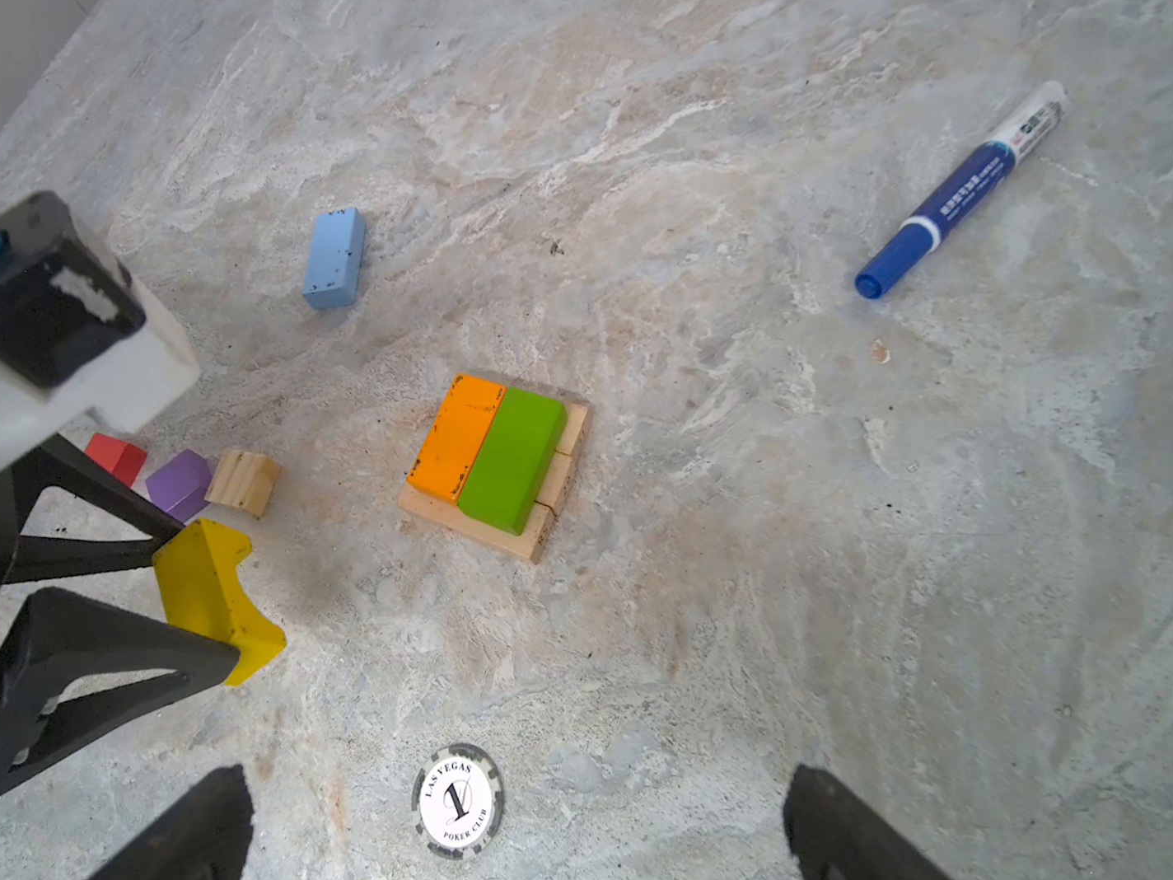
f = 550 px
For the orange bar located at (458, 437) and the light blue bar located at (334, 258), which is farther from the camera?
the light blue bar

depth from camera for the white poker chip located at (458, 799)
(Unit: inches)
about 9.3 inches

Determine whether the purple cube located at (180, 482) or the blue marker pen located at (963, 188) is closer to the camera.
the blue marker pen

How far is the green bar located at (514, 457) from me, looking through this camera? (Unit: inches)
about 10.0 inches

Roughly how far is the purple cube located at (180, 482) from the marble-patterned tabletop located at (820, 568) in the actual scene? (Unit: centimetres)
about 33.0 centimetres

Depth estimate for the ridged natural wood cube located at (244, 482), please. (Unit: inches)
about 12.0 inches

